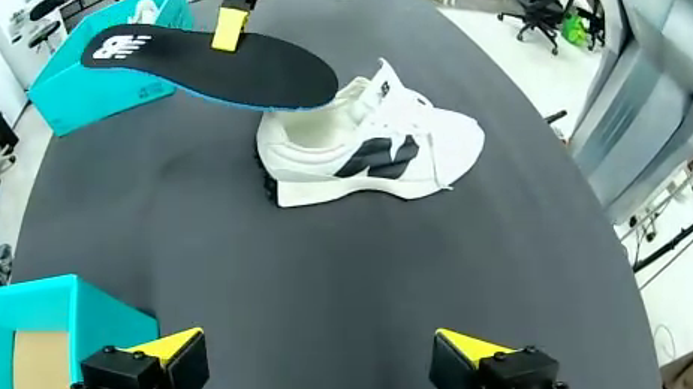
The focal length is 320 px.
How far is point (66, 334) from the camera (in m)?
0.284
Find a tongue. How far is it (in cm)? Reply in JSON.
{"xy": [385, 81], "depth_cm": 28.2}
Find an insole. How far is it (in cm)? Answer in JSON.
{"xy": [274, 74], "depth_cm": 25.8}
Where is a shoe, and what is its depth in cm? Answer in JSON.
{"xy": [377, 136], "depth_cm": 31.5}
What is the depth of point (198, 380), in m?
0.088
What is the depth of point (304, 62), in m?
0.275
